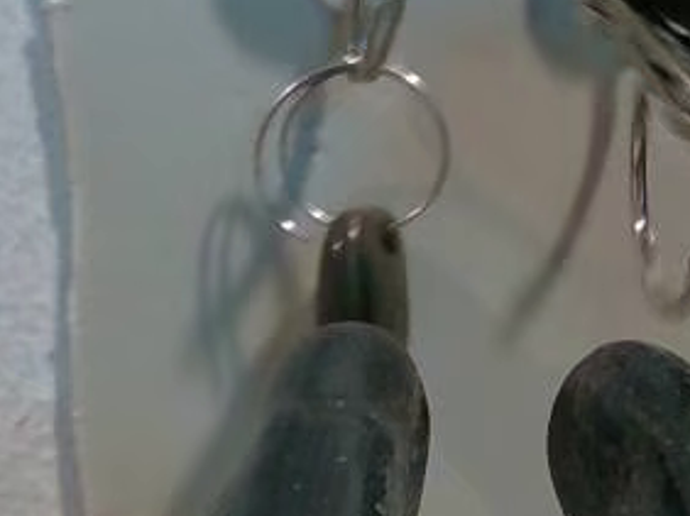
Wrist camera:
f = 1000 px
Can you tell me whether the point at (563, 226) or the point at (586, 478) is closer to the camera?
The point at (586, 478).
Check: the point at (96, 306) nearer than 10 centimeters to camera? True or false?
False.
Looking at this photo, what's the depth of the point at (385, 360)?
9.3 centimeters.
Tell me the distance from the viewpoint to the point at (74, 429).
16.5 centimeters.
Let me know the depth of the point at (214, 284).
16.5 centimeters.
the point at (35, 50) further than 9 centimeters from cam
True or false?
True.
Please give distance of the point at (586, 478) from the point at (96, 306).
9.5 centimeters.
